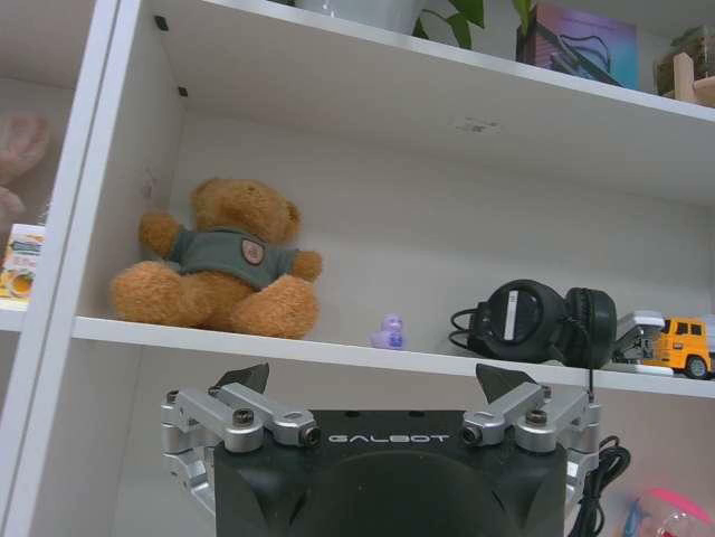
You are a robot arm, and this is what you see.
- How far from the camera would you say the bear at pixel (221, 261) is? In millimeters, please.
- About 507 mm.
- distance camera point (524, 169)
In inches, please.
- About 29.0 in.
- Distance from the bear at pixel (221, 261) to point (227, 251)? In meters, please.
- About 0.016 m.
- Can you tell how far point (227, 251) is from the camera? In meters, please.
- About 0.517 m.
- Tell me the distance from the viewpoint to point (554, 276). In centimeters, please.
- About 73.9 cm.
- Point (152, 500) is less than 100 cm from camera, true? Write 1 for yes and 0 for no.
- 1
